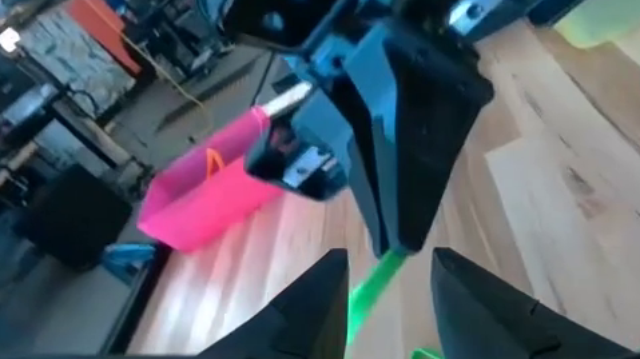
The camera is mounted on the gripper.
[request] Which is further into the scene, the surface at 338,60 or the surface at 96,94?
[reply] the surface at 96,94
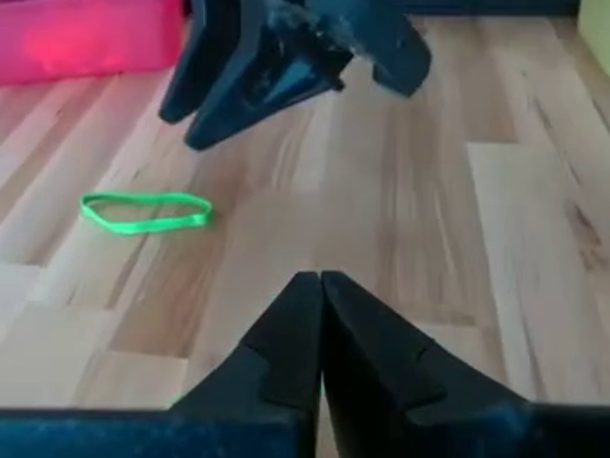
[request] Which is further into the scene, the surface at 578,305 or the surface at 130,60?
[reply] the surface at 130,60
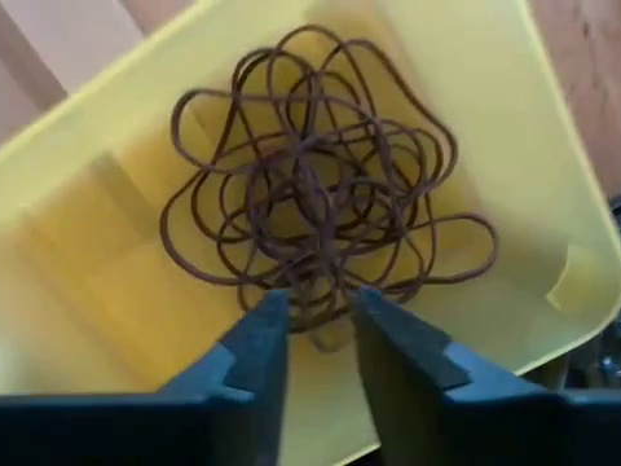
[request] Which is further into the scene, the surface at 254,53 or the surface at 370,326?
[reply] the surface at 254,53
